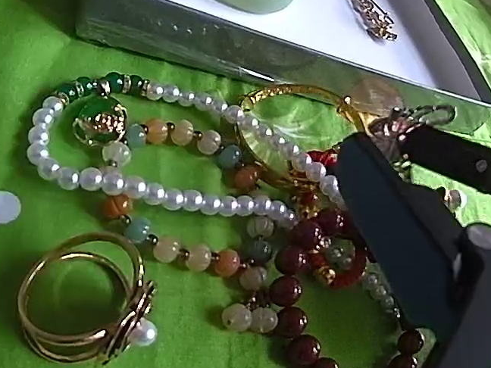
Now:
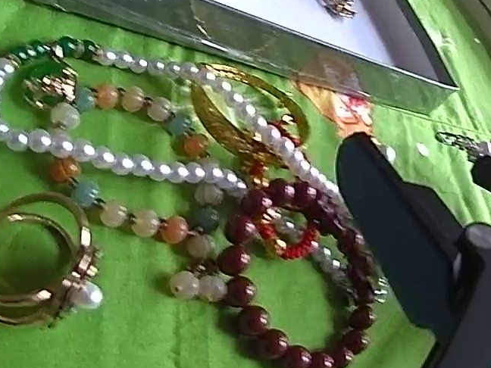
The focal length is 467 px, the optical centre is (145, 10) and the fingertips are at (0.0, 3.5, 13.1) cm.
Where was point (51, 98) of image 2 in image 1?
[102, 136]
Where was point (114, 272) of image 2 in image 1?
[167, 307]
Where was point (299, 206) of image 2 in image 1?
[348, 234]
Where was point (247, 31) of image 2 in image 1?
[292, 60]
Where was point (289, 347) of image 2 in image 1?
out of view
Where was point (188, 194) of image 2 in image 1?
[240, 227]
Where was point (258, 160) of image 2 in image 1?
[308, 190]
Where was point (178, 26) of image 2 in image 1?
[224, 58]
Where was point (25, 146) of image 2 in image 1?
[77, 185]
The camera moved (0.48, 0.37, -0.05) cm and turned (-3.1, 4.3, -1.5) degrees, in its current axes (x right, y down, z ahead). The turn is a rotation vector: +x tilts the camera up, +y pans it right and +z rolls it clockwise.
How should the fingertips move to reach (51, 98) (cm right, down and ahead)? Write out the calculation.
Match in image 1: (102, 136)
Lens distortion: too large to triangulate
Depth ≈ 16.2 cm
Right of the camera ≈ -3.4 cm
Down from the camera ≈ 3.2 cm
Offset = (right, down, depth) - fingertips = (-3.4, 3.2, 16.2) - (0.0, 3.5, 13.1) = (-3.4, -0.3, 3.1) cm
Between the fingers? no
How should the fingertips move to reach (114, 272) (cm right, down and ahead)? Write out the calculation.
Match in image 1: (167, 307)
Lens distortion: too large to triangulate
Depth ≈ 13.3 cm
Right of the camera ≈ -1.0 cm
Down from the camera ≈ 8.5 cm
Offset = (right, down, depth) - fingertips = (-1.0, 8.5, 13.3) - (0.0, 3.5, 13.1) = (-1.0, 5.0, 0.2) cm
Between the fingers? no
